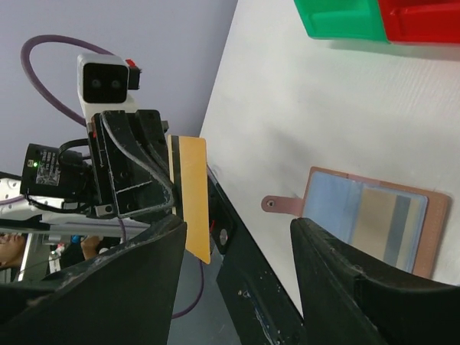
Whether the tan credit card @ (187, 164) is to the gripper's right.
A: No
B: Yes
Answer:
A
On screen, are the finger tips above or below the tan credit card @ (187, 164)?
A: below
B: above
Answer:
A
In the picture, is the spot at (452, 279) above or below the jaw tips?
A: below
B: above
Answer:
A
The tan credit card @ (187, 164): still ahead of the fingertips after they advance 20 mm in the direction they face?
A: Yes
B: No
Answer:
A
